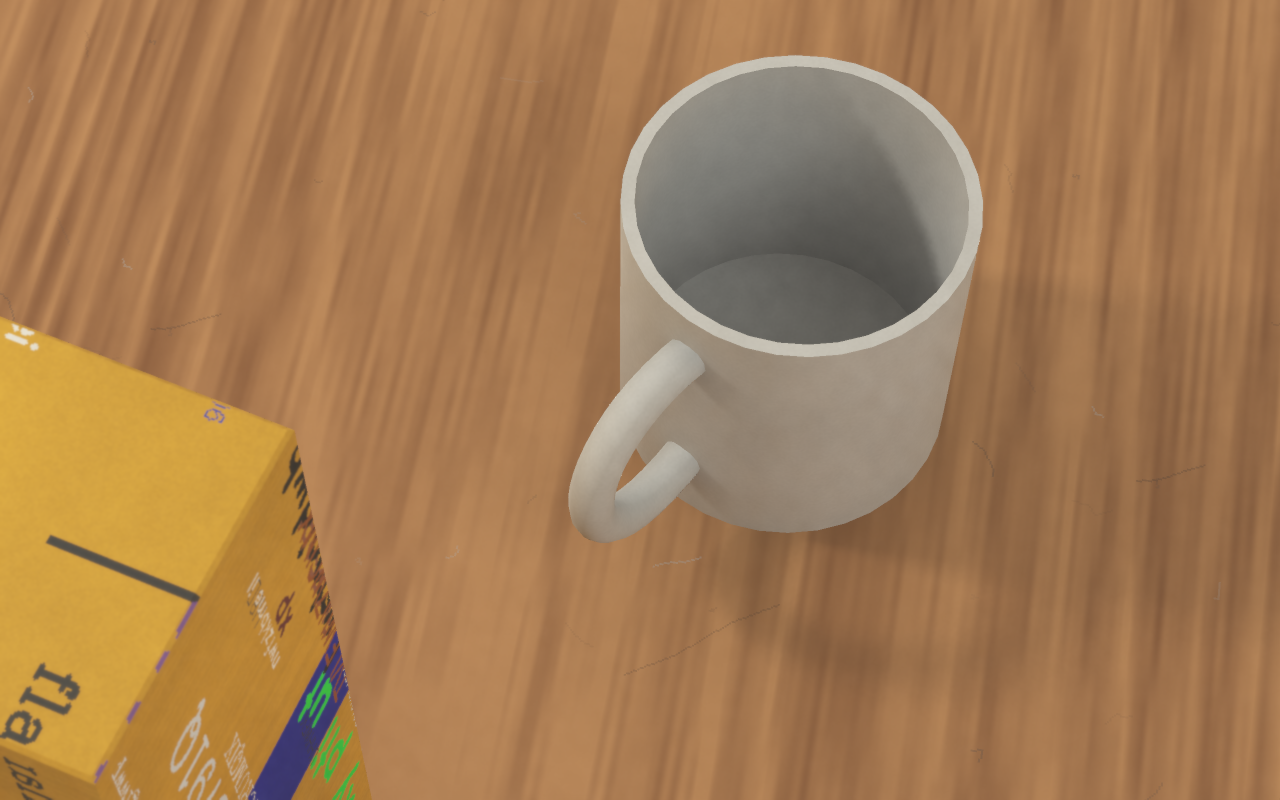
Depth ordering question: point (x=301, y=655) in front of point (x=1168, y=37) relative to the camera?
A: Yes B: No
A
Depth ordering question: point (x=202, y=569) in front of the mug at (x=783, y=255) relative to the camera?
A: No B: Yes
B
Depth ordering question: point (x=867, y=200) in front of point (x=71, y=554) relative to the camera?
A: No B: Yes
A
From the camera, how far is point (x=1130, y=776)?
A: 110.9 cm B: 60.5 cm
B
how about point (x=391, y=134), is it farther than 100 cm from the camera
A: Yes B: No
B
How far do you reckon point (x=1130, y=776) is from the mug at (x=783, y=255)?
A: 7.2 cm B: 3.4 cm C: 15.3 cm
C
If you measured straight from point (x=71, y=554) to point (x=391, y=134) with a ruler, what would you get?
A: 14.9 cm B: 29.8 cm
B
